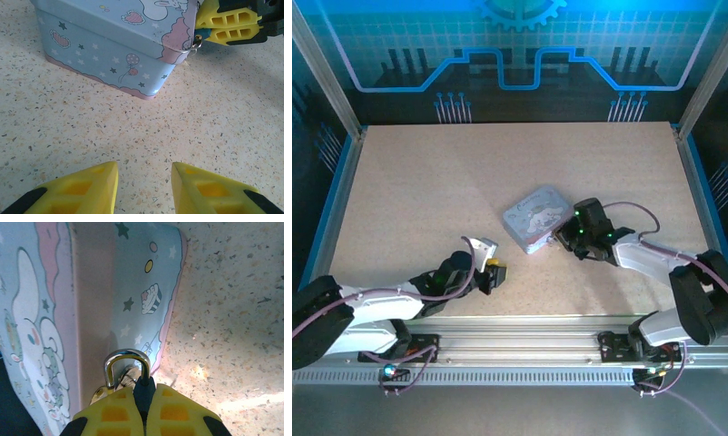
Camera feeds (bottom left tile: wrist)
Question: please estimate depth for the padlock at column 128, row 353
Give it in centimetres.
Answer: 7.7

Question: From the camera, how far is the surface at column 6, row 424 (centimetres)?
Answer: 59.5

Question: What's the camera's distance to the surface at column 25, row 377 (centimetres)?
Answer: 13.7

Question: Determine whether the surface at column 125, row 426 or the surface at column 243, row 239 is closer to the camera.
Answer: surface at column 125, row 426

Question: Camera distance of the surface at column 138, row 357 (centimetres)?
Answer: 7.9

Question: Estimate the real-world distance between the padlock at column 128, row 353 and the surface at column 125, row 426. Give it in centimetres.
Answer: 2.9

